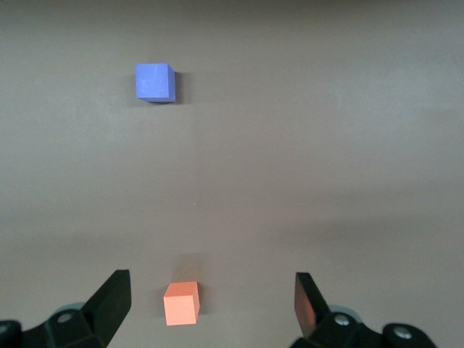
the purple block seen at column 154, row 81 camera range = 51 cm.
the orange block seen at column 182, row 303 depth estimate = 57 cm.
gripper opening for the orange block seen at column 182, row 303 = 7 cm.
